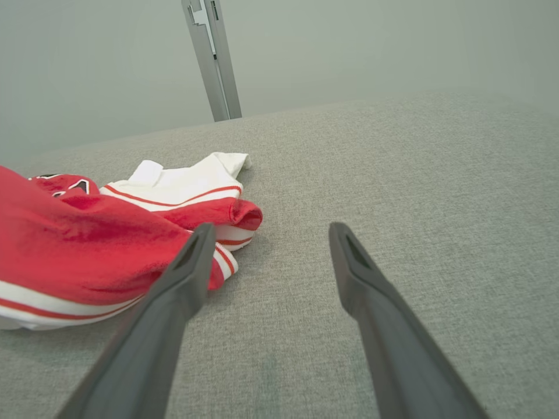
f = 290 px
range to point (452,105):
0.367m
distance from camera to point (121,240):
0.154m
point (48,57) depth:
0.566m
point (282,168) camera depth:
0.287m
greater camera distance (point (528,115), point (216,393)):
Point (528,115)
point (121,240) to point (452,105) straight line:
0.399m
